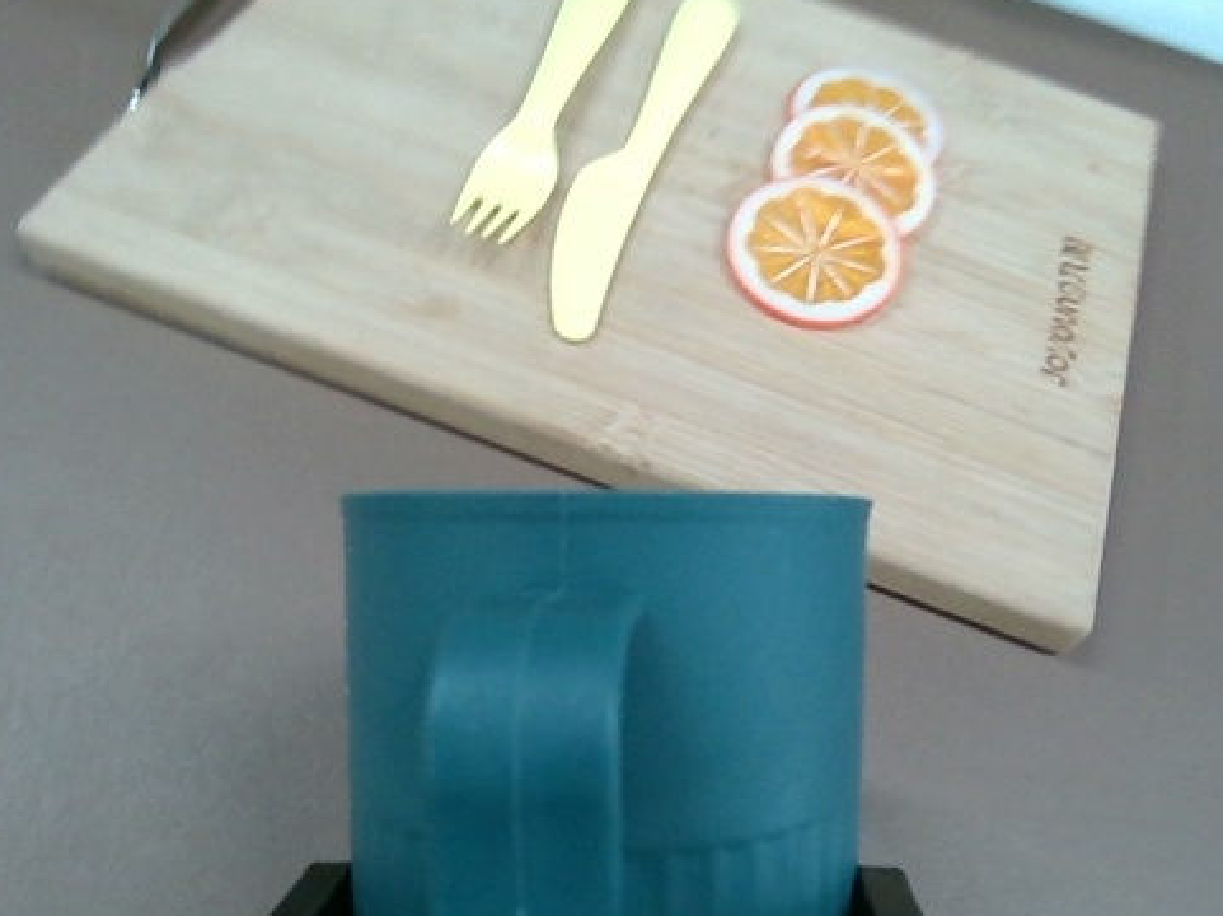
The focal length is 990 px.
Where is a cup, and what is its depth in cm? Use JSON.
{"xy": [603, 683], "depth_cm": 10.0}
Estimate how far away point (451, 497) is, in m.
0.116
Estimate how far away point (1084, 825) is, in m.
0.261
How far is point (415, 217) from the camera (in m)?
0.302
